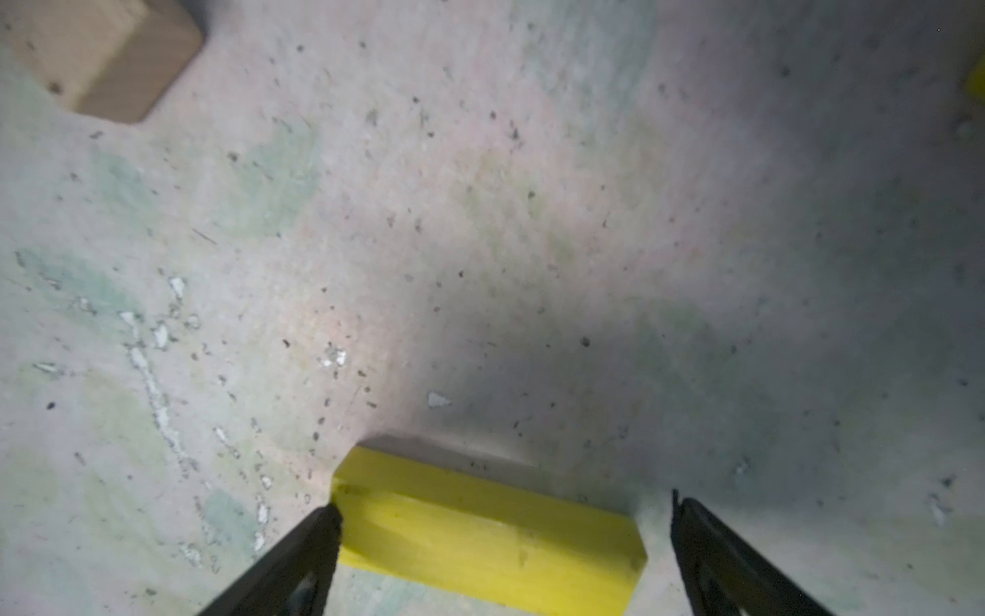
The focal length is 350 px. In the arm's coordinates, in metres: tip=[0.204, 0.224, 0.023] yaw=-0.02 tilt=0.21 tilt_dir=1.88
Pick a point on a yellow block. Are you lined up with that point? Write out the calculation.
Yellow block: at (459, 533)
Going straight down, the gripper lands at: (499, 517)
Gap right in the image ≈ -0.011 m
Gap up in the image ≈ -0.004 m
Image right, in the arm's axes = (cos(yaw), sin(yaw)) = (cos(-0.02), sin(-0.02)) = (1.000, -0.020)
Image up, in the arm's axes = (-sin(yaw), cos(yaw)) = (0.020, 1.000)
Move = gap right × image right + gap up × image up = -0.011 × (1.000, -0.020) + (-0.004) × (0.020, 1.000) = (-0.011, -0.004) m
Goal = tip + move = (0.204, 0.224) + (-0.011, -0.004) = (0.193, 0.220) m
Length of the move = √((-0.011)² + (-0.004)²) = 0.012 m
Lined up (within 0.02 m)? 0.012 < 0.02, so yes
